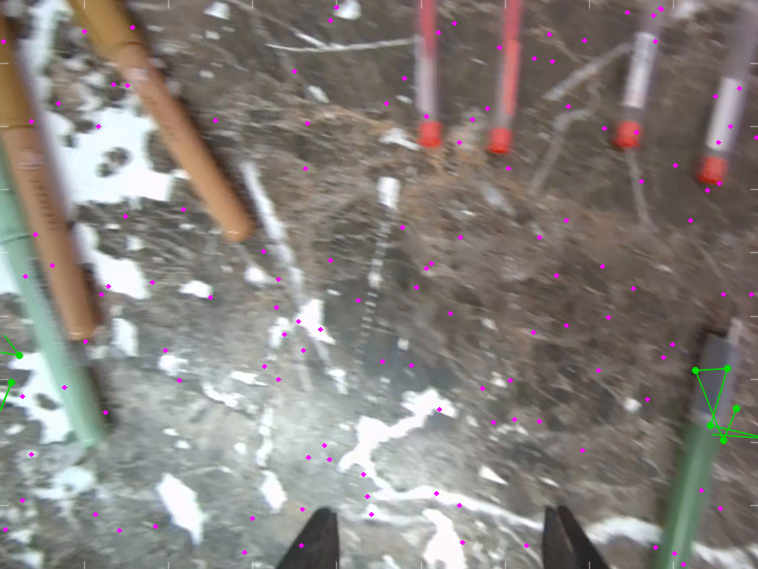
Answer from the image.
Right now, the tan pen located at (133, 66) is 177 millimeters from the gripper tips.
